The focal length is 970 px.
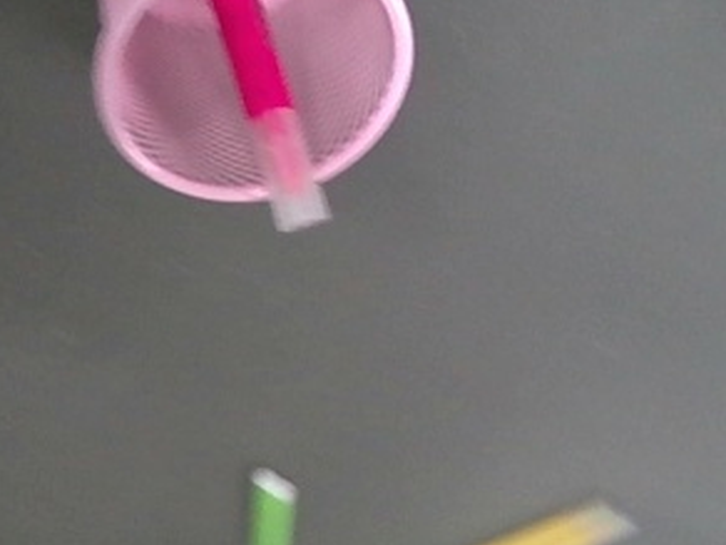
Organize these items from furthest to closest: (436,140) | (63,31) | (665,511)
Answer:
(665,511) → (436,140) → (63,31)

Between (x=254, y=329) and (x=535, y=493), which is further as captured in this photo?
(x=535, y=493)

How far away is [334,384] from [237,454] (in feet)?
0.25

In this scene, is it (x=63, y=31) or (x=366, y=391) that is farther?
(x=366, y=391)

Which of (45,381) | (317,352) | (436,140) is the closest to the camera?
(436,140)

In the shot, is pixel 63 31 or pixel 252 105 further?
pixel 63 31

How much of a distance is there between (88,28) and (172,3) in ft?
0.14

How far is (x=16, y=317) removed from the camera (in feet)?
1.44

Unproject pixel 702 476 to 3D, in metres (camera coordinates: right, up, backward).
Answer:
(0.238, -0.146, -0.720)

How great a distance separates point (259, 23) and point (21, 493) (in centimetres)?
35.8

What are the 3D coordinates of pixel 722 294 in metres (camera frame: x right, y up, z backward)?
(0.197, -0.013, -0.568)

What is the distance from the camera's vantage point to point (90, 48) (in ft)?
1.16

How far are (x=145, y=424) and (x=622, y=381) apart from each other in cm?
28.8

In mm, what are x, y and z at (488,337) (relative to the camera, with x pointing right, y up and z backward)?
(67, -36, -542)

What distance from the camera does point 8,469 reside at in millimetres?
517

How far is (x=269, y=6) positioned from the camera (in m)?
0.33

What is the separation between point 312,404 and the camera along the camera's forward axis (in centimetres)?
54.5

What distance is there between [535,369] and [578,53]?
214 mm

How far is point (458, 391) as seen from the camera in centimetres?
57.3

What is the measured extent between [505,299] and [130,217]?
210mm

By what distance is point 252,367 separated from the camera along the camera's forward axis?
509 millimetres

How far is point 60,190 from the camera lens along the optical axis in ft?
1.30

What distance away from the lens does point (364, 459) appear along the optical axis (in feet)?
1.96
